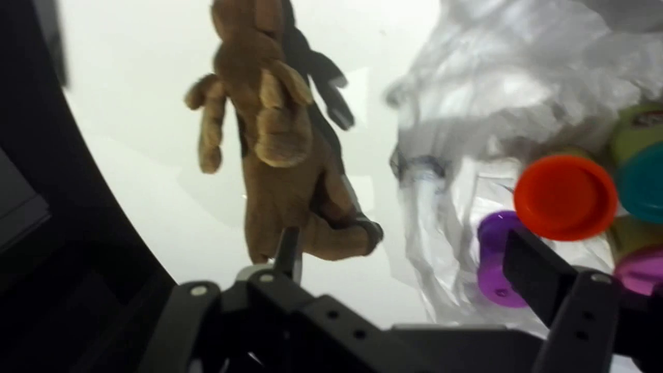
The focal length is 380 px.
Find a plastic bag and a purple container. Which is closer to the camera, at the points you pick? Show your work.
Plastic bag: at (530, 68), depth ≈ 21.8 cm
Purple container: at (500, 221), depth ≈ 28.8 cm
Depths: 21.8 < 28.8
Closer to the camera: plastic bag
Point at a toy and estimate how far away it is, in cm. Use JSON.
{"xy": [293, 182], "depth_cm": 26.9}
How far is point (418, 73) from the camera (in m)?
0.198
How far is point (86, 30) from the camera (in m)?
0.322
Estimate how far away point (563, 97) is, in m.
0.232
